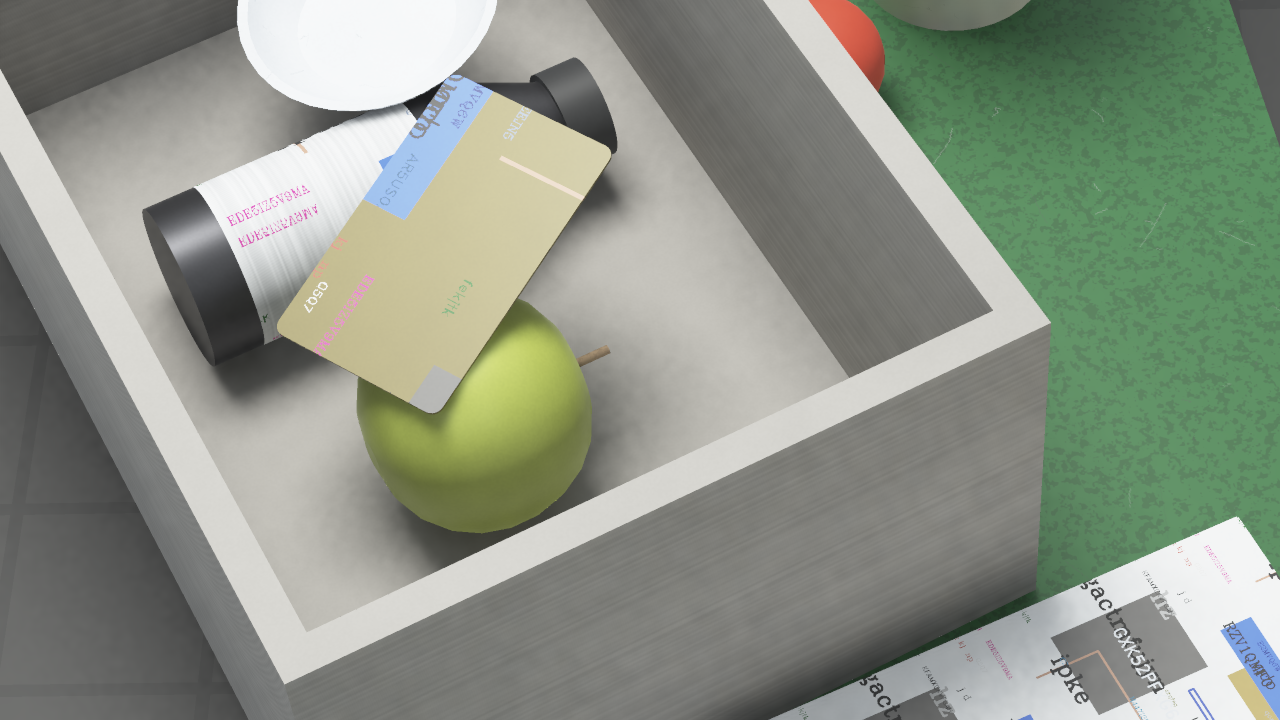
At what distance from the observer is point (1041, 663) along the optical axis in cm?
86.8

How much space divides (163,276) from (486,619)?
228mm

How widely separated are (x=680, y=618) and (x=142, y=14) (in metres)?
0.295

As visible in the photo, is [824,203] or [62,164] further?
[62,164]

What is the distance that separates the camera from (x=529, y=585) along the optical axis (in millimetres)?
779

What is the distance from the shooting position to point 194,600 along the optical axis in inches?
35.12

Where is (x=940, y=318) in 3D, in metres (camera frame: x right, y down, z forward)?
(0.075, -0.010, 0.847)

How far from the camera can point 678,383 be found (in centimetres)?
94.5

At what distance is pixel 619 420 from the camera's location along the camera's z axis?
36.95 inches

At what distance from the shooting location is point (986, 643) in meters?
0.872

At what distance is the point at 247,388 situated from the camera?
953 millimetres

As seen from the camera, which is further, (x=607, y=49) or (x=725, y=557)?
(x=607, y=49)

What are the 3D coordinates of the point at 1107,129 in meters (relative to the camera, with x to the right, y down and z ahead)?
(0.137, -0.067, 0.991)

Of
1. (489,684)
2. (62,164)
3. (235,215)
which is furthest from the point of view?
(62,164)

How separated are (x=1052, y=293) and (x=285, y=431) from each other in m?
0.219

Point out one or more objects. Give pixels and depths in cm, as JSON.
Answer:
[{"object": "card", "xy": [444, 243], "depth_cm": 88.8}]

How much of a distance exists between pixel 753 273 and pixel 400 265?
122 mm

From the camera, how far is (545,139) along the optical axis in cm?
89.5
